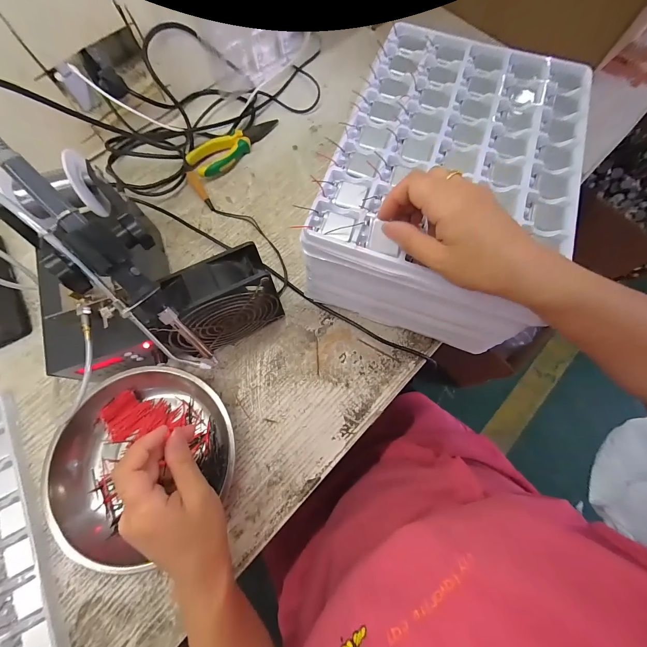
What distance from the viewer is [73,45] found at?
363mm

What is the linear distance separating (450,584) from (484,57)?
53.2 centimetres

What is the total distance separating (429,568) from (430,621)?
0.04 meters

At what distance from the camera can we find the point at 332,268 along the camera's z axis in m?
0.31

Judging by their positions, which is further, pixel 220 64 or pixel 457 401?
pixel 457 401

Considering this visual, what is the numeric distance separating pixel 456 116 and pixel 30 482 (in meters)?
0.60

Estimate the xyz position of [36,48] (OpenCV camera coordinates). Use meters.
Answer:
(-0.329, -0.315, 0.339)

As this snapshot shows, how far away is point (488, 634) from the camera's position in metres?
0.20

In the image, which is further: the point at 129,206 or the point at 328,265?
the point at 129,206

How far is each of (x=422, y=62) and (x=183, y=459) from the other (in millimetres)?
480

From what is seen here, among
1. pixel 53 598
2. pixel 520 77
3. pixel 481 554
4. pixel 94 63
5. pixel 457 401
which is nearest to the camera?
pixel 481 554

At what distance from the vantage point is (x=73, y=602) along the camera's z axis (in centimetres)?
29.0

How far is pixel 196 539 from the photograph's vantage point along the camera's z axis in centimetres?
22.5

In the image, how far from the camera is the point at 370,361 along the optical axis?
1.204 ft

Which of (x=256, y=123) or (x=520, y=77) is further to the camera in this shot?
(x=256, y=123)

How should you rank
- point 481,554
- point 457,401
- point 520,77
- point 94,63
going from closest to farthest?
1. point 481,554
2. point 520,77
3. point 94,63
4. point 457,401

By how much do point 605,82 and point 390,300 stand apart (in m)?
0.59

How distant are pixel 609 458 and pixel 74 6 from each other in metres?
0.72

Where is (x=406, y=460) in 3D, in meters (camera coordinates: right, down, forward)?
(0.118, 0.195, 0.421)

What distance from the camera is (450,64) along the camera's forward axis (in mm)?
339

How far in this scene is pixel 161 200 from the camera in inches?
16.77

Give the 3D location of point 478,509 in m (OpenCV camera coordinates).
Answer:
(0.154, 0.185, 0.295)

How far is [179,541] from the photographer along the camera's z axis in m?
0.22
